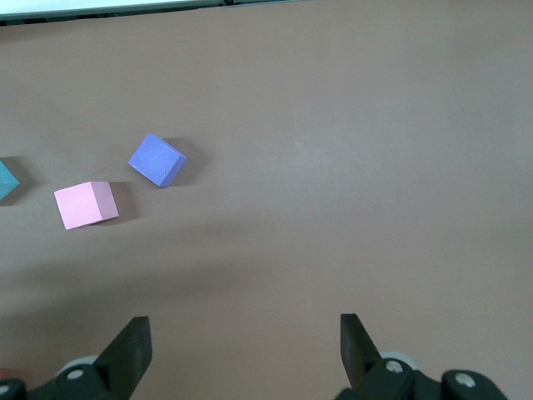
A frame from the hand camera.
In which direction and by how much should the end effector translate sideways to align with the loose purple block @ column 158, row 160? Answer in metres. A rough figure will do. Answer in a sentence.
Answer:
My estimate is 0.15 m to the left.
With 0.75 m more along my pointing direction, would I still be short of the loose purple block @ column 158, row 160?
Answer:
No
camera to the pink block @ column 85, row 205 distance pls
Answer in metres. A rough figure will do. Tell me briefly.
Answer:
Approximately 0.49 m.
